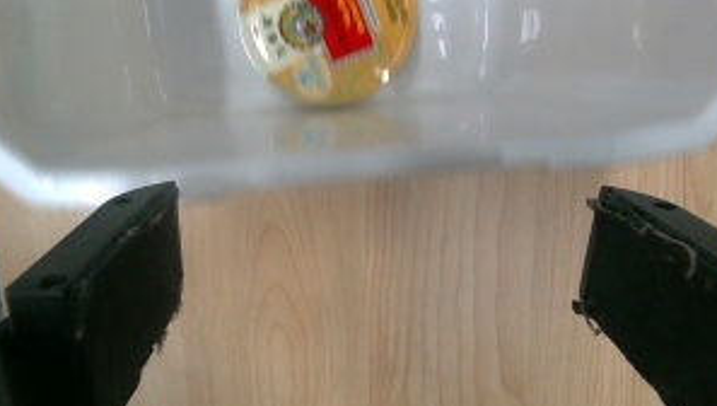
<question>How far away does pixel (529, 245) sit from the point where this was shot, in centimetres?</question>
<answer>27.3 cm.</answer>
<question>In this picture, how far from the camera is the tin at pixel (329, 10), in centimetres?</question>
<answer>20.8 cm.</answer>
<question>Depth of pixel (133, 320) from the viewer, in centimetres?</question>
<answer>7.7 cm.</answer>
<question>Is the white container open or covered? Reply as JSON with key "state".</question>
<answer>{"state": "open"}</answer>
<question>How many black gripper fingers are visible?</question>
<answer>There are two black gripper fingers.</answer>
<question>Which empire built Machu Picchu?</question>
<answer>The Inca Empire</answer>
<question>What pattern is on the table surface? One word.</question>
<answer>Woodgrain</answer>
